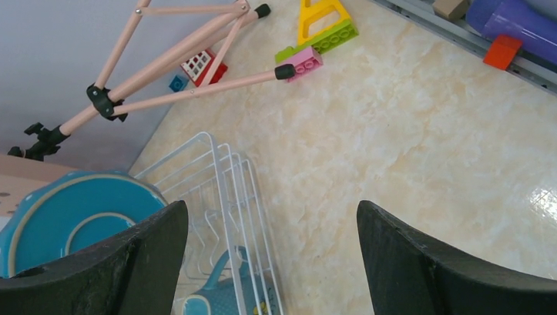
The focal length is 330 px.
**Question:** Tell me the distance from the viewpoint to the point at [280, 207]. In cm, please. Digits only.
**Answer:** 49.7

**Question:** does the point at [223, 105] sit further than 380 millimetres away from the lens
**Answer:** Yes.

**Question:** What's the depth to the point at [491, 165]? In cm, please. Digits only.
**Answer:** 35.2

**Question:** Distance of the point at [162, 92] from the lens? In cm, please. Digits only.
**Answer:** 71.5

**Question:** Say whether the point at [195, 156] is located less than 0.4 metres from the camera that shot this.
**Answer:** No.

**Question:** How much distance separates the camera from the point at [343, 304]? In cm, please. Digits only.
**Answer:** 41.2

